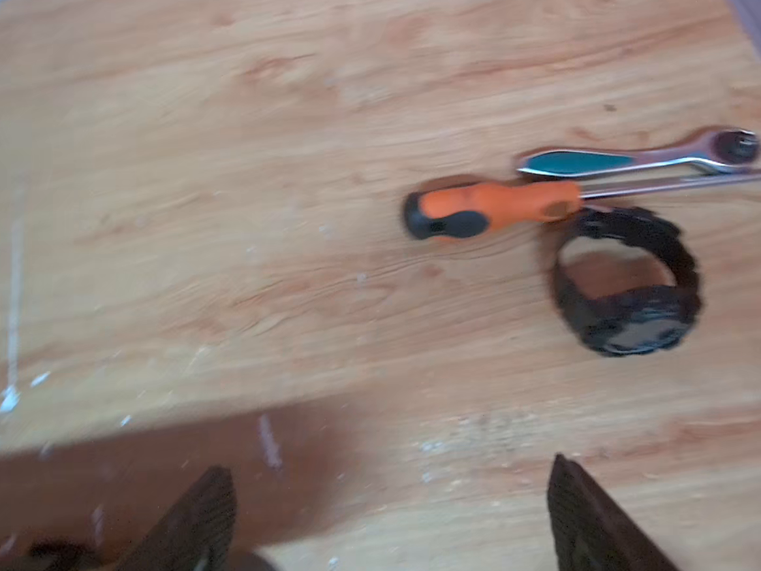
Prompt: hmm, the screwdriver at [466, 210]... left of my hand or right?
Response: Right, judging by the image.

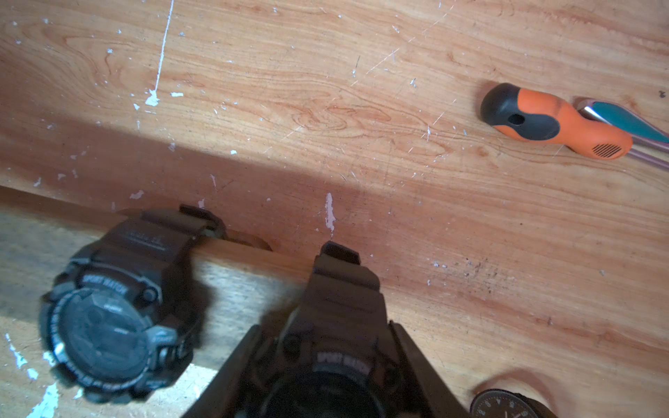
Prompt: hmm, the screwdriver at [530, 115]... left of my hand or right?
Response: Right, judging by the image.

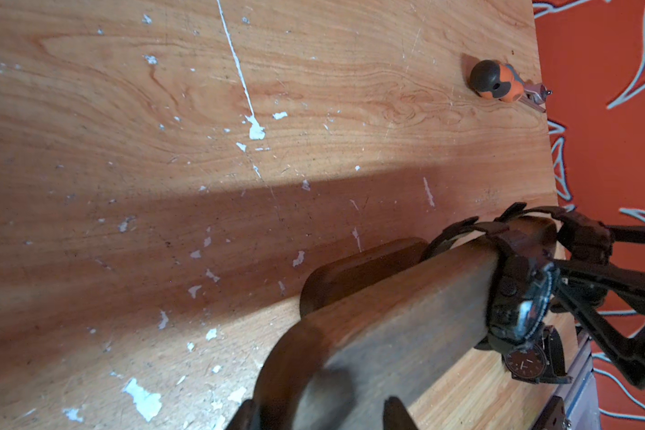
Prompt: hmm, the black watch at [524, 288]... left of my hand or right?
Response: Right, judging by the image.

